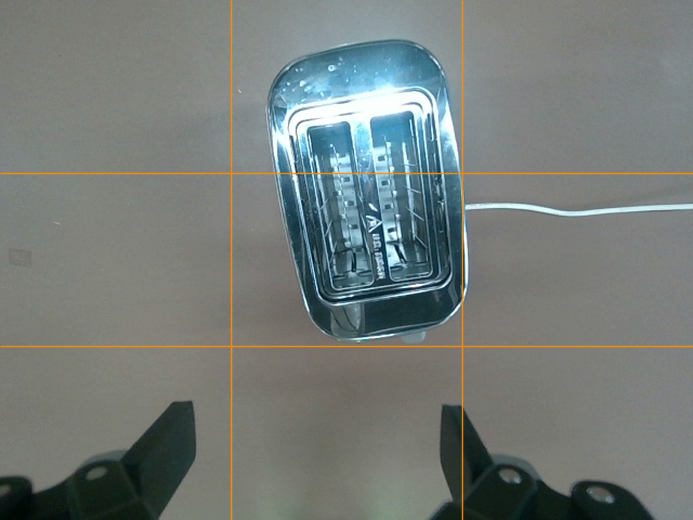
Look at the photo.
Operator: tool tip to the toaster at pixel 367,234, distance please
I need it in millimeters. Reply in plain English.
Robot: approx 218 millimeters
